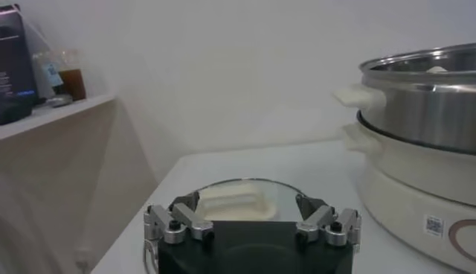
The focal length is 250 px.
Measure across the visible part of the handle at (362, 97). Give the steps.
Real span ~ 6.5 cm
Endpoints: (336, 91), (385, 102)
Span in pixels = sqrt((385 - 336)**2 + (102 - 91)**2) = 50 px
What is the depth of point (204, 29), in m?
0.607
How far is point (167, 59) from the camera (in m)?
0.645
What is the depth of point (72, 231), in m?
0.905
